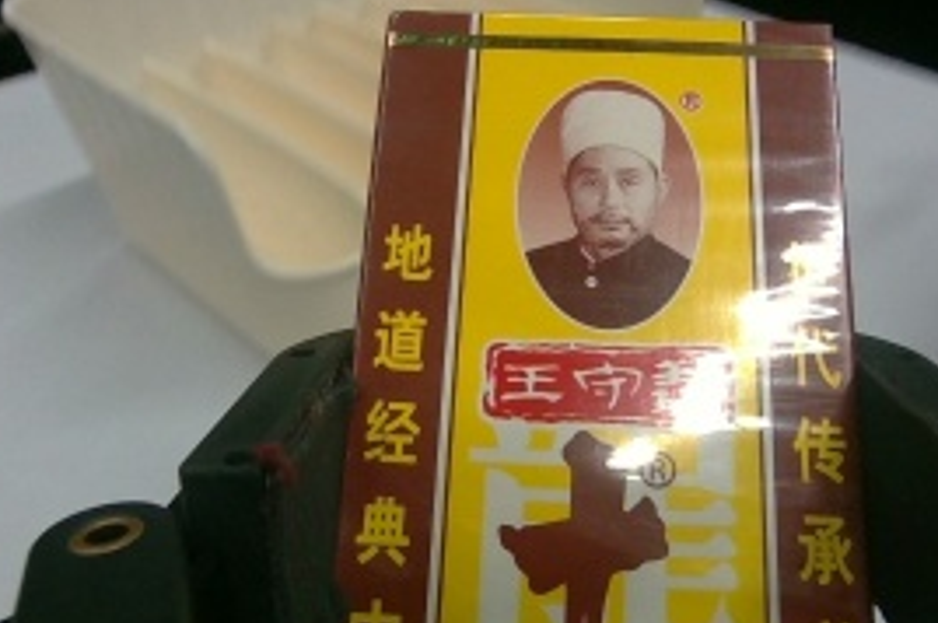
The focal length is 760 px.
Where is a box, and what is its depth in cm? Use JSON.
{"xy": [600, 551], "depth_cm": 7.5}
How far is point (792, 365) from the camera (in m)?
0.08
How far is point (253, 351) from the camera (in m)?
0.26
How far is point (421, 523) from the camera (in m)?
0.08
